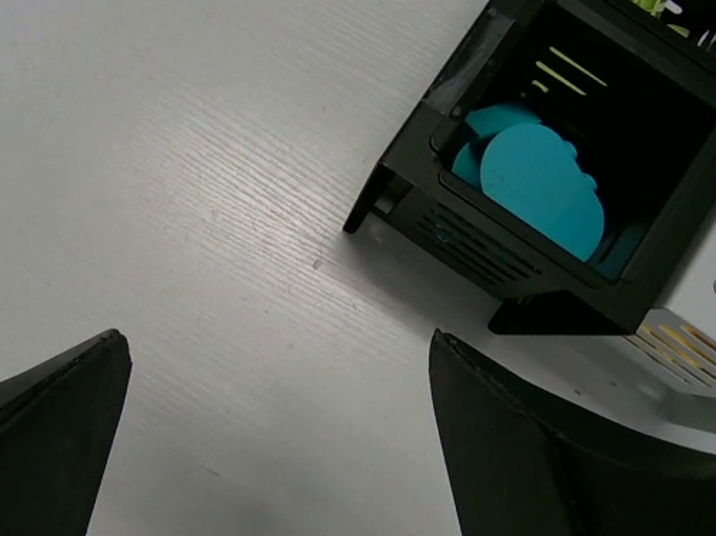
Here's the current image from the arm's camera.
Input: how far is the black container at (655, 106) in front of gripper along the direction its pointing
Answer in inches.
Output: Looks like 4.2 inches.
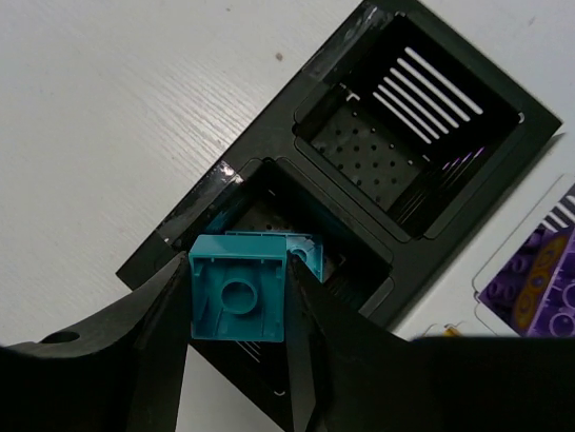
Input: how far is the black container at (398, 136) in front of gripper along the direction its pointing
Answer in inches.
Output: Looks like 5.8 inches.
